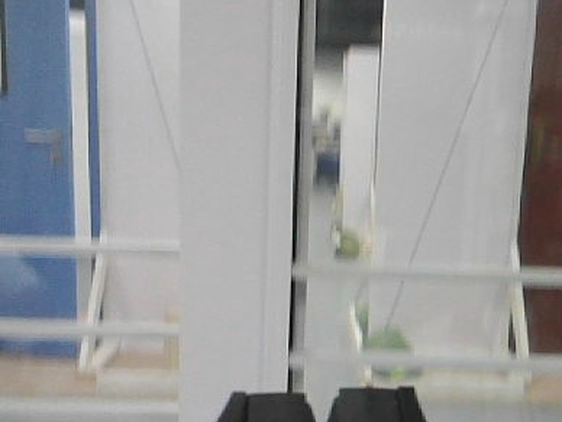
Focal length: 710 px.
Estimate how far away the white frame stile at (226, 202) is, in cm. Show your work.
Real size ≈ 7.2 cm
Edge pixels: (182, 202), (292, 202)
Size in pixels = 292 − 182 = 110 px
Depth = focal length × real size / size in pixels = 710 × 7.2 / 110 = 46.5 cm
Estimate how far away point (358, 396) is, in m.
0.107
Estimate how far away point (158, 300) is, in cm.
56.4
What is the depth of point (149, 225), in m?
0.558
